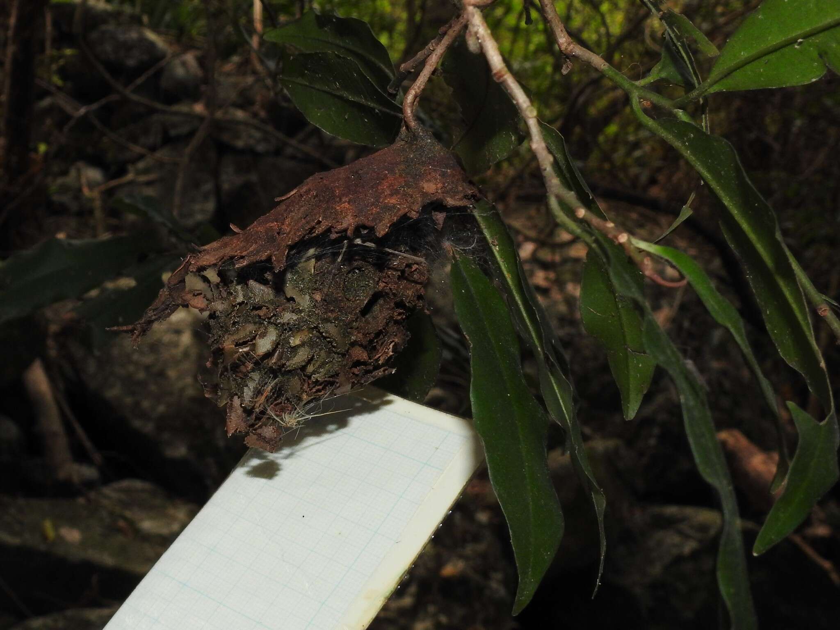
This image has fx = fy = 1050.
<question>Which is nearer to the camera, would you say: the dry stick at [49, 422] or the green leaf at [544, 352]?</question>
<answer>the green leaf</answer>
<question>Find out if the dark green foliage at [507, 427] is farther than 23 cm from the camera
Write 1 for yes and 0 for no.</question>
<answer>1</answer>
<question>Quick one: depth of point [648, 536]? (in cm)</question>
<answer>100.5 cm</answer>
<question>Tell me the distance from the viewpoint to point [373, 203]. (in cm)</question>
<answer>43.8 cm</answer>
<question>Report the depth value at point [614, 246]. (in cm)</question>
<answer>38.8 cm</answer>
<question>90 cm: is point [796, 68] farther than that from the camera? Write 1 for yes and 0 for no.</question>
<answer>0</answer>
